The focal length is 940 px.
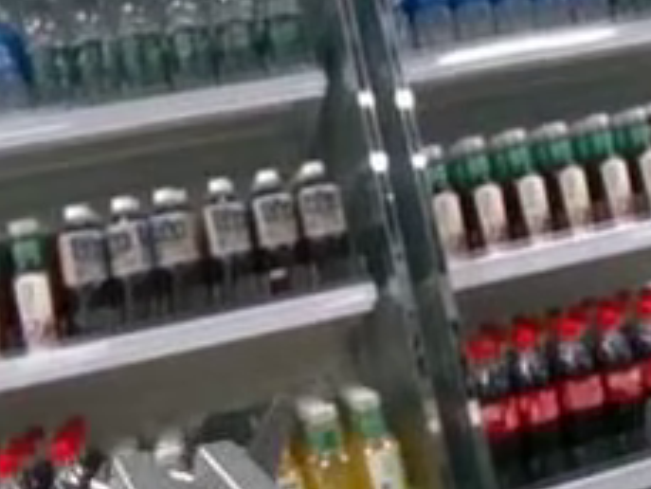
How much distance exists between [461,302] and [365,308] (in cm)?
33.9

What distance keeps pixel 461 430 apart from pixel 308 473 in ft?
0.78

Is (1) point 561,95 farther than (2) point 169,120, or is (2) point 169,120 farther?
(1) point 561,95

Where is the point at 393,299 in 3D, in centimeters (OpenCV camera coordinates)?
(9.8, 7.6, 130.9)

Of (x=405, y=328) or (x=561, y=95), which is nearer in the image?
(x=405, y=328)

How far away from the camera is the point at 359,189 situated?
1.35m

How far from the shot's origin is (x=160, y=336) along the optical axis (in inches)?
52.12

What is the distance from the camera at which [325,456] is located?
1363 mm

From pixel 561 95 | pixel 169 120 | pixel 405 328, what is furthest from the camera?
pixel 561 95

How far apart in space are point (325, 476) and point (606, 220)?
604mm

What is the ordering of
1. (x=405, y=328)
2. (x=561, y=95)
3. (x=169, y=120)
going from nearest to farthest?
(x=405, y=328) → (x=169, y=120) → (x=561, y=95)

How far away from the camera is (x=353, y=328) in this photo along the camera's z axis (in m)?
1.59

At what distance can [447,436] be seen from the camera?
1.27m

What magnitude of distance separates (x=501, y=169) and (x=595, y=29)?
12.16 inches

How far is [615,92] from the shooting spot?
1771mm

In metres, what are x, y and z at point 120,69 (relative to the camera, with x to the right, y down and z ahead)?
(-0.310, -0.269, 1.452)

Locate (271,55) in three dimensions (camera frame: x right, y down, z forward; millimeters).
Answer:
(-82, -300, 1478)

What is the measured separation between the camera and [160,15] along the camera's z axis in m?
1.48

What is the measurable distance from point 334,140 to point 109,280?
38.8cm

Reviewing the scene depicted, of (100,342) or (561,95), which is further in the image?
(561,95)

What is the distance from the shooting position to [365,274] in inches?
55.09

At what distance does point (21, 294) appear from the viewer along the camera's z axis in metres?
1.33

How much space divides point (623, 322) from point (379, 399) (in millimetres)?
410
